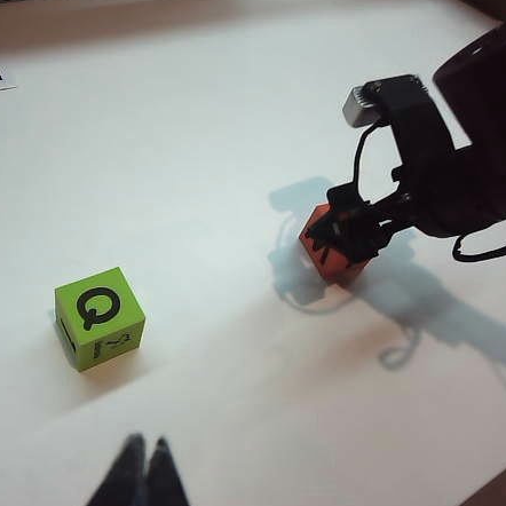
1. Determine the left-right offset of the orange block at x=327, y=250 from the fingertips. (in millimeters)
123 mm to the right.
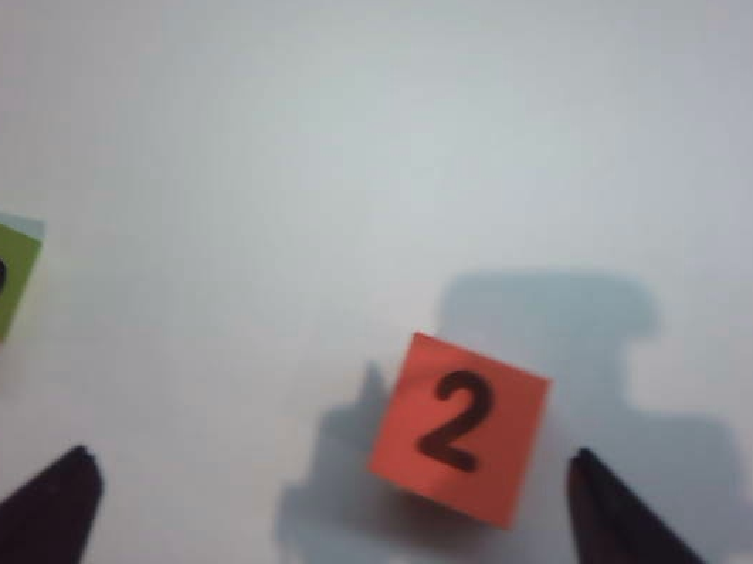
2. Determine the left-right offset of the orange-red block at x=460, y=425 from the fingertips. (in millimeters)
29 mm to the right.
